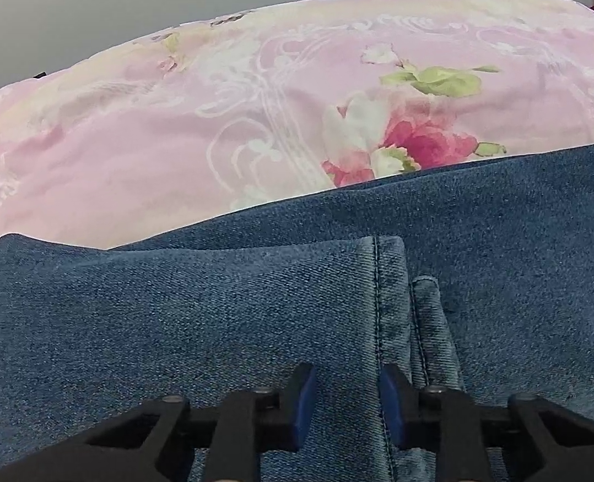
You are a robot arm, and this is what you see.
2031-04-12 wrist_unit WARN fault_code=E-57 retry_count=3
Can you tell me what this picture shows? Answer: A pair of folded blue jeans lies on pink floral fabric, with a black gripper with blue tips at the bottom of the view.
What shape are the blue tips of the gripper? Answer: They are narrow, upright and roughly rectangular.
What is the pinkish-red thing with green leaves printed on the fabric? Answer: A flower
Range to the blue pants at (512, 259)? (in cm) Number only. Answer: 18.7
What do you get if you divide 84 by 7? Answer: Dividing 84 by 7 gives 12.
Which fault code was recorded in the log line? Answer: E-57
